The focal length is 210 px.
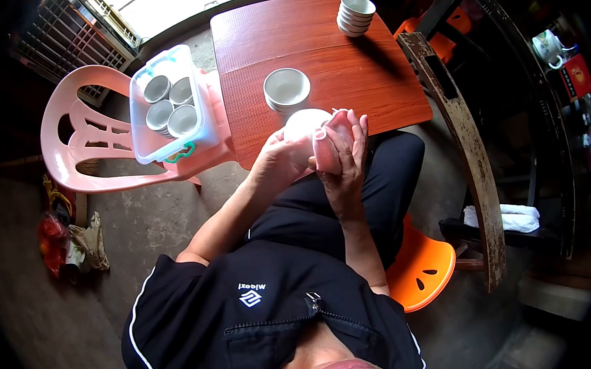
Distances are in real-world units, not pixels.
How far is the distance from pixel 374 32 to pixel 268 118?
0.462 m

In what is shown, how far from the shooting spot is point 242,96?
52.4 centimetres

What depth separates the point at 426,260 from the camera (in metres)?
0.625

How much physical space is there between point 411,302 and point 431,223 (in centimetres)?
71.1

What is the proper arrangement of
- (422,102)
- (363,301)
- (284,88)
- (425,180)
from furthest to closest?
(425,180)
(422,102)
(284,88)
(363,301)

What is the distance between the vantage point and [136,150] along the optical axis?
1.512ft

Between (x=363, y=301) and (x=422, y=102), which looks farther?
(x=422, y=102)

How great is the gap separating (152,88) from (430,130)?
4.444 ft

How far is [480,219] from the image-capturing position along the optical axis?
547 millimetres

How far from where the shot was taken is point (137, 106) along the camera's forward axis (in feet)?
1.596

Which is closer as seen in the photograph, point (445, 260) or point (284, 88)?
point (284, 88)

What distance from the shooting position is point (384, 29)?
537mm

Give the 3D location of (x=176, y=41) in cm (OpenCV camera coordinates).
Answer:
(-83.5, -99.9, 107.0)

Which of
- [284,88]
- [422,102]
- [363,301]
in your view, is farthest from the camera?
[422,102]

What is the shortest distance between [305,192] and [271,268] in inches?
10.73

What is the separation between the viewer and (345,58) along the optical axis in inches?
20.90

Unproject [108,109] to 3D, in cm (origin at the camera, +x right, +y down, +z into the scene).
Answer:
(-135.0, -52.7, 101.8)

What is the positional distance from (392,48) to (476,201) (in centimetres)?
60.1

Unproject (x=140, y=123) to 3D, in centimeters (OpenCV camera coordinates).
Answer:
(-45.7, -17.6, 49.1)

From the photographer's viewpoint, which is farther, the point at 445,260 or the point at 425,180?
the point at 425,180

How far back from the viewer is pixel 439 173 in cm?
104.6

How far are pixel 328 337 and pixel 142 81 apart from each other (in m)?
0.800

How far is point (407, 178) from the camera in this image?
0.479 meters
